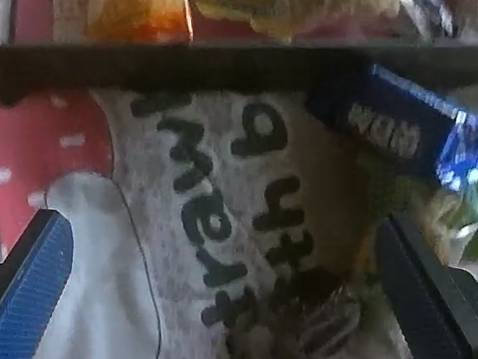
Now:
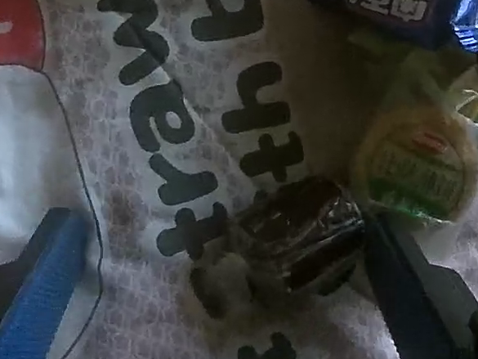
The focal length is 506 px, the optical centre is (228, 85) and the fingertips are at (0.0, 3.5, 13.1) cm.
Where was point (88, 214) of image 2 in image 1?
[147, 293]
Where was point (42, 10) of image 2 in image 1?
[110, 128]
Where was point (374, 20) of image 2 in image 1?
[376, 149]
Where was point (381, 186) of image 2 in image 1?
[373, 278]
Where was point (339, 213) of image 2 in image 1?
[341, 299]
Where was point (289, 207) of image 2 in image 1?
[304, 294]
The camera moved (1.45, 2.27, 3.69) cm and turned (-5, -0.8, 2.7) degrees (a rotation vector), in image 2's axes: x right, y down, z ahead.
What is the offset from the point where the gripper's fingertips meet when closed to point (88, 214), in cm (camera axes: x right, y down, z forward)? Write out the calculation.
Match in image 1: (147, 293)
Lens distortion: significant, but it mostly cancels in the depth
Corrected for the turn = (147, 293) rotated by (5, 0.8, -2.7) degrees = (165, 246)
Disparity in x = 165 - 88 = 77 px
Pixels from centre = 165 - 228 = -63 px
Depth = (focal length * move right - pixels from centre * move ahead) / disparity = (506 * 1.45 - (-63) * 3.69) / 77 = (733.7 - (-232.47)) / 77 = 966.17 / 77 = 12.5 cm
Right of the camera ≈ -3.6 cm
Down from the camera ≈ 3.4 cm
Offset = (right, down, depth) - fingertips = (-3.6, 3.4, 12.5) - (0.0, 3.5, 13.1) = (-3.6, -0.1, -0.6) cm
If I closed now, would that point be between the fingertips? maybe
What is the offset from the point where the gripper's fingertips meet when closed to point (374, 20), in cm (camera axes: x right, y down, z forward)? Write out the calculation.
Match in image 1: (376, 149)
Lens distortion: small
Corrected for the turn = (376, 149) rotated by (5, 0.8, -2.7) degrees = (385, 98)
Disparity in y = 98 - 20 = 78 px
Pixels from centre = 98 - 85 = 13 px
Depth = (focal length * move down - pixels from centre * move ahead) / disparity = (506 * 2.27 - 13 * 3.69) / 78 = (1148.62 - 47.97) / 78 = 1100.65 / 78 = 14.1 cm
Right of the camera ≈ 4.2 cm
Down from the camera ≈ -1.9 cm
Offset = (right, down, depth) - fingertips = (4.2, -1.9, 14.1) - (0.0, 3.5, 13.1) = (4.2, -5.4, 1.0) cm
If I closed now, would that point be between the fingertips? no
